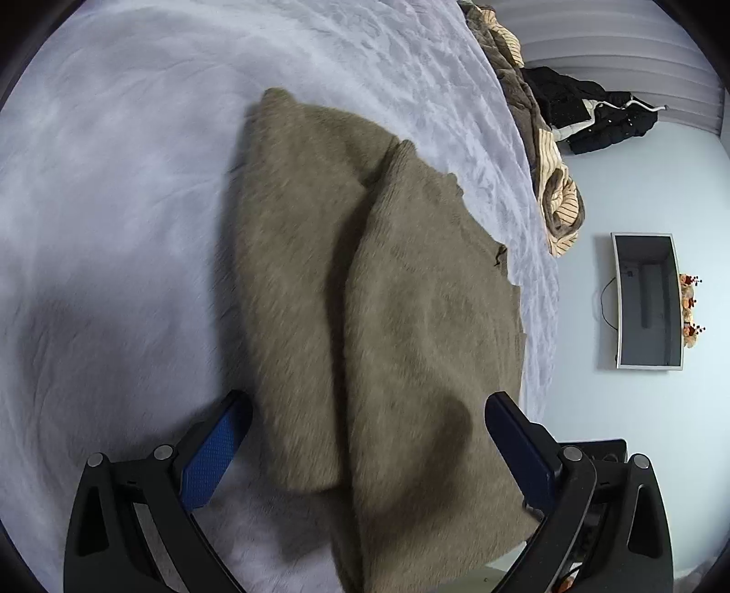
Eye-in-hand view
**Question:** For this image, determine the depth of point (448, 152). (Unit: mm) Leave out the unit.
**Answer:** 243

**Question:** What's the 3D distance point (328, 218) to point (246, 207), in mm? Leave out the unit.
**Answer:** 42

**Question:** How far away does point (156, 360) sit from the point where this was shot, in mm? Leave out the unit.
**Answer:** 91

